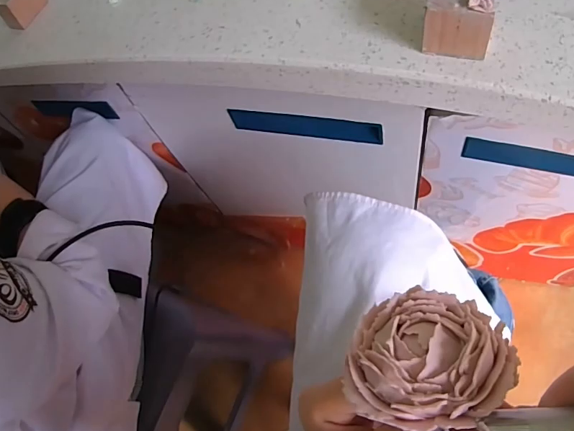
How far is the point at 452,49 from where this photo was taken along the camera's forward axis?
0.996 feet

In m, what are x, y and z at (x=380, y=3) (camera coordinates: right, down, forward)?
(0.073, -0.185, 0.349)

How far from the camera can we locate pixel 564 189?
547mm

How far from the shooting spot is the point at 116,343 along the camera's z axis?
54.9cm

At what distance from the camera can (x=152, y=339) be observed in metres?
0.646

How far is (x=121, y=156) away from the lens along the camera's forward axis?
0.680 metres

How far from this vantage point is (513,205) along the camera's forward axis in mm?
639

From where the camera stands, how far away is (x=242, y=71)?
1.192 feet

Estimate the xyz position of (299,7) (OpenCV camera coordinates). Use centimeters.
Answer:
(0.4, -18.4, 36.6)

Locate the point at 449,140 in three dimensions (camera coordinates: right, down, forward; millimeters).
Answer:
(205, -98, 536)

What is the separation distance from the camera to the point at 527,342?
969 mm

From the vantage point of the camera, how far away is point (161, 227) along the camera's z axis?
111.7cm
